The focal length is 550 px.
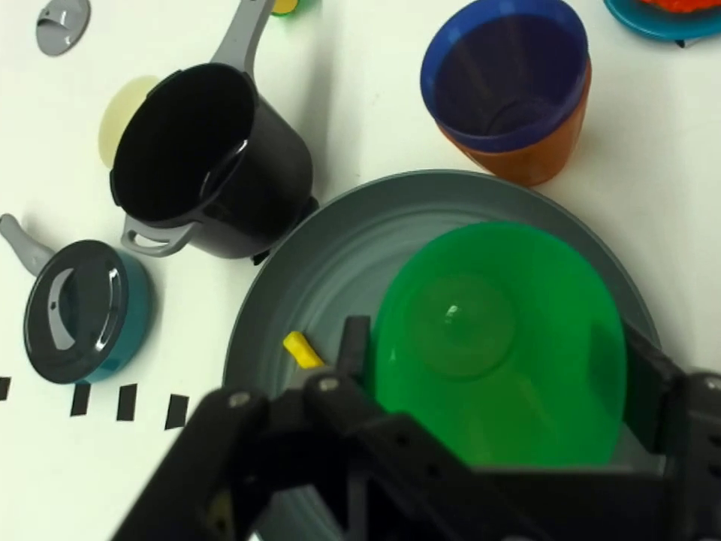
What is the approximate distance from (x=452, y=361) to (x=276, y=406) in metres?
0.06

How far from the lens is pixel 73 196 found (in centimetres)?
49.8

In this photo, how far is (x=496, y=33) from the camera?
266 millimetres

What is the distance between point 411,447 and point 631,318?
218 millimetres

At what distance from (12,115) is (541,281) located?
0.60m

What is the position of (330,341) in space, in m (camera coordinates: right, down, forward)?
(-0.019, 0.045, 0.353)

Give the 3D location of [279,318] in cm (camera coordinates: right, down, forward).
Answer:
(-5.3, 3.2, 36.4)

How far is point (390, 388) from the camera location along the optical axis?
154mm

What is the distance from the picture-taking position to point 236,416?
0.11 m

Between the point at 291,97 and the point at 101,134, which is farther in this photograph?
the point at 101,134

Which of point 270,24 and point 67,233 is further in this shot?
point 67,233

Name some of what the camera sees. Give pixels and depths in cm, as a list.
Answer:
- black pot [217,158]: 42.8 cm
- small lidded pan [82,309]: 41.7 cm

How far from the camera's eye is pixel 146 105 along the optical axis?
37.3 cm

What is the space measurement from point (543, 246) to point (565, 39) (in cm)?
13.5

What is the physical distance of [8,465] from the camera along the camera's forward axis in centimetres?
45.8

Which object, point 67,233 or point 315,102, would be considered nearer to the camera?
point 315,102

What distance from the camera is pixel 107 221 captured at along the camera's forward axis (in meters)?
0.47

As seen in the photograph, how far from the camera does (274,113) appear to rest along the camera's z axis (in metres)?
0.35
